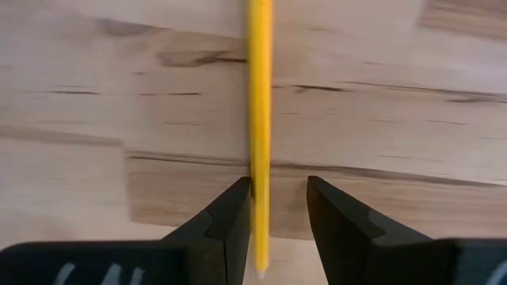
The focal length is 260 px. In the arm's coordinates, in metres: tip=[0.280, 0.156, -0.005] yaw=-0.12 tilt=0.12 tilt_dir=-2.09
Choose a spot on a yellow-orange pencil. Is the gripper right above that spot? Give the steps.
Yellow-orange pencil: pixel (263, 134)
Spot straight below the gripper: (282, 179)
Gap right in the picture ≈ -0.009 m
Gap up in the picture ≈ 0.023 m
Picture right, in the arm's axes = (cos(yaw), sin(yaw)) = (cos(-0.12), sin(-0.12)) = (0.993, -0.120)
Picture up, in the arm's axes = (-sin(yaw), cos(yaw)) = (0.120, 0.993)
Move = gap right · picture right + gap up · picture up = -0.009 · (0.993, -0.120) + 0.023 · (0.120, 0.993) = (-0.006, 0.024) m
New position = tip + move = (0.280, 0.156) + (-0.006, 0.024) = (0.274, 0.180) m
Distance to move = √((-0.006)² + 0.024²) = 0.025 m
Lined up (within 0.02 m)? 0.025 ≥ 0.02, so no
